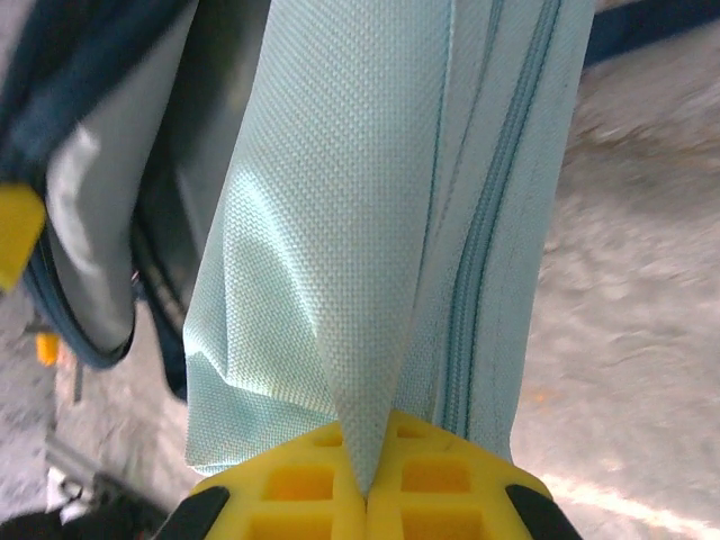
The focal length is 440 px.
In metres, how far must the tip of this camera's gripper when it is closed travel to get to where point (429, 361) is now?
0.022

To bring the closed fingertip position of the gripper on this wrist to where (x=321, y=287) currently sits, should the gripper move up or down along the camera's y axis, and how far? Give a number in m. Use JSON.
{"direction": "up", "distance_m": 0.033}

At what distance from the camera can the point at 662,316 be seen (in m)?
0.204

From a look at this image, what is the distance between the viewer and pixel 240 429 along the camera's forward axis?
4.16 inches

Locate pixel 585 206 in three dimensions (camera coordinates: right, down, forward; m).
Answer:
(0.114, -0.032, 0.224)

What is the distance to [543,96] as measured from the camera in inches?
4.45

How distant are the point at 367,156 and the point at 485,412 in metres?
0.070

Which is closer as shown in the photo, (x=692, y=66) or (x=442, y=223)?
(x=442, y=223)

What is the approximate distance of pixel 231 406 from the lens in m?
0.107

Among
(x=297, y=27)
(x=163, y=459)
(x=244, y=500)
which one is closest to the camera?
(x=244, y=500)

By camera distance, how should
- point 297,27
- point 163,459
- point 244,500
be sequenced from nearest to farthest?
point 244,500 < point 297,27 < point 163,459

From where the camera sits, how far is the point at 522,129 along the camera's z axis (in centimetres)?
11.1

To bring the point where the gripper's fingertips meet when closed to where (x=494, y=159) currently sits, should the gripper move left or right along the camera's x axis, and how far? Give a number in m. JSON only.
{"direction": "right", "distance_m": 0.032}

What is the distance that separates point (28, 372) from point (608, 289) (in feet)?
2.758

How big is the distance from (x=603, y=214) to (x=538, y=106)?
131 mm

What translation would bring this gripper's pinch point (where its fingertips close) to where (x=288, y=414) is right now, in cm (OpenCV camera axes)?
(-1.8, -0.3, 0.6)

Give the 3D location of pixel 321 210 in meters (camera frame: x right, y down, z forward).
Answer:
(-0.007, -0.011, 0.080)

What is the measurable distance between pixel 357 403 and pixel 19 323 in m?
0.828

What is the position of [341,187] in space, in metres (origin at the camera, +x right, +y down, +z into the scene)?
(-0.004, -0.015, 0.079)

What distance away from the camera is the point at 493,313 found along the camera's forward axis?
0.361 feet

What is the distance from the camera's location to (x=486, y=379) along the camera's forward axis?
110 millimetres

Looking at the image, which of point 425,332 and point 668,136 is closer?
point 425,332

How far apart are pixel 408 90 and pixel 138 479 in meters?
0.600

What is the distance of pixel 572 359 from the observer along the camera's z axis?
228mm

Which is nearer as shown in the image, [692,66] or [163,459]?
[692,66]

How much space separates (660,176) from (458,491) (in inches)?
7.87

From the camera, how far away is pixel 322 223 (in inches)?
3.12
